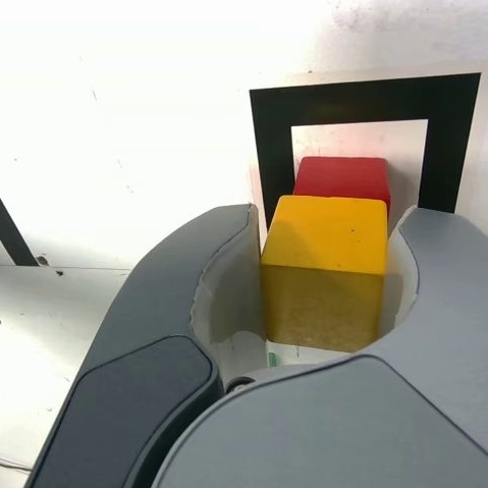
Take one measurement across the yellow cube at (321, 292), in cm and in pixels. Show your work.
Real span ≈ 5.0 cm
Endpoints: (318, 347), (327, 198)
Apparent span = √((327 − 318)² + (347 − 198)²) = 149 px
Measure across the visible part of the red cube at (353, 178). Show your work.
Real span ≈ 4.0 cm
Endpoints: (300, 169), (387, 185)
Apparent span = √((387 − 300)² + (185 − 169)²) = 88 px
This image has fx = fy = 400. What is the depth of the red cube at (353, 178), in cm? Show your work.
Distance from the camera = focal length × real span ÷ apparent span = 400 × 4.0 ÷ 88 = 18.2 cm
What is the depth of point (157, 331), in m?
0.077
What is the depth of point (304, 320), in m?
0.121
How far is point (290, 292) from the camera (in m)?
0.118
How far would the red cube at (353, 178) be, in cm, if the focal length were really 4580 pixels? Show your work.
Distance from the camera = focal length × real span ÷ apparent span = 4580 × 4.0 ÷ 88 = 208.2 cm
